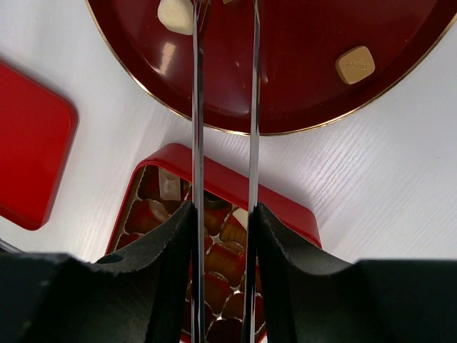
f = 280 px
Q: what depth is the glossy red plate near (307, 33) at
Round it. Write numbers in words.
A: Twenty-three centimetres
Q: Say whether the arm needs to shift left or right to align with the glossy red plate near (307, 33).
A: Right
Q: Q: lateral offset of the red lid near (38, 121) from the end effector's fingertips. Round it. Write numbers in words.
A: Left: twenty-one centimetres
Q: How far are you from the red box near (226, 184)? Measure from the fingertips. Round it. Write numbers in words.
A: Ten centimetres
